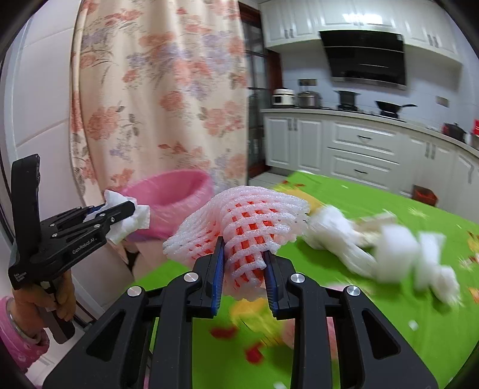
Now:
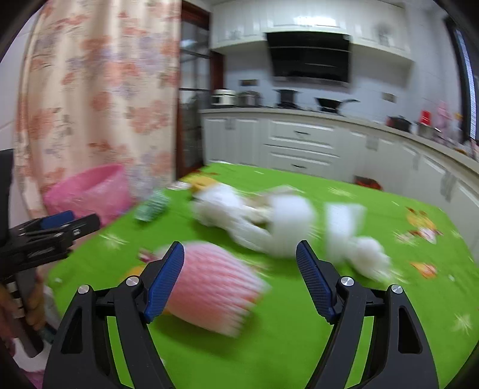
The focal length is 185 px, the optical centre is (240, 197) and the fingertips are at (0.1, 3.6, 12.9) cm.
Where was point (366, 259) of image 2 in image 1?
[444, 285]
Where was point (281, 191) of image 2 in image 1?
[384, 217]
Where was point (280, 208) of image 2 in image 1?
[391, 238]
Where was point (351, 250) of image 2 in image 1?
[435, 277]
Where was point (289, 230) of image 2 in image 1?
[398, 260]
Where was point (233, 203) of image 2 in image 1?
[347, 229]
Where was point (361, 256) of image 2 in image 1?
[441, 283]
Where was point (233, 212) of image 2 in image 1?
[348, 238]
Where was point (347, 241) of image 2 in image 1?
[433, 268]
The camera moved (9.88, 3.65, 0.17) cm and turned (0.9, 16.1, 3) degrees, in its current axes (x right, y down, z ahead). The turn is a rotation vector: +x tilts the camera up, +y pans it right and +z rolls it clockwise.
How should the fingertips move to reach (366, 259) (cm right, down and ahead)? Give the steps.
Same point in image 1: (444, 285)
Lens distortion: too large to triangulate
Depth by eye ~ 18.4 cm
Right of the camera ~ 15.8 cm
Down from the camera ~ 7.7 cm
Offset = (right, down, depth) - fingertips = (15.8, 7.7, 18.4) - (0.1, 3.6, 12.9) = (15.7, 4.1, 5.5) cm
Is that point where the fingertips would close? no
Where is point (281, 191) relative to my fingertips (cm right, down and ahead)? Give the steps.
Same point in image 1: (384, 217)
Lens distortion: too large to triangulate
Depth by eye ~ 28.7 cm
Right of the camera ~ 6.4 cm
Down from the camera ~ -1.1 cm
Offset = (right, down, depth) - fingertips = (6.4, -1.1, 28.7) - (0.1, 3.6, 12.9) = (6.3, -4.7, 15.8) cm
Is that point where the fingertips would close? no
